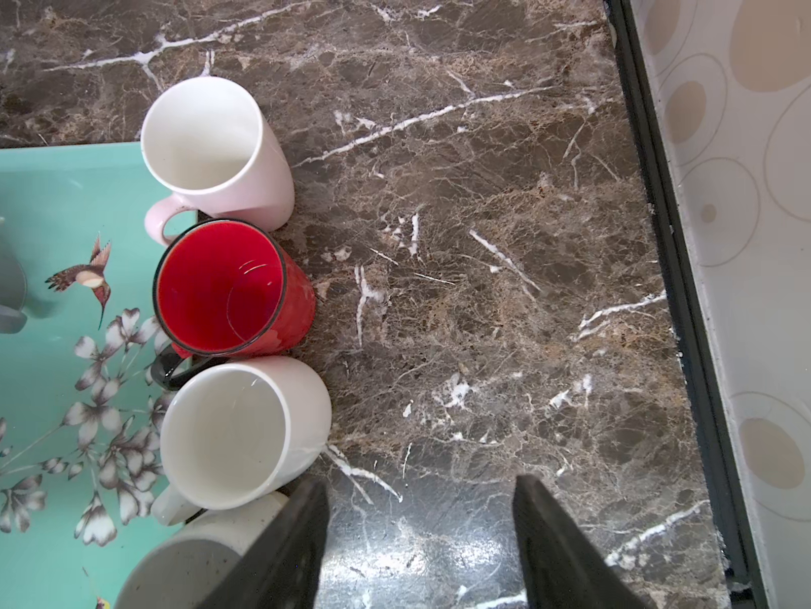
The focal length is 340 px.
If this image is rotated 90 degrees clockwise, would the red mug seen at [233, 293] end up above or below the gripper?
Above.

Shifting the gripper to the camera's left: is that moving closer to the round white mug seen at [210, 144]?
Yes.

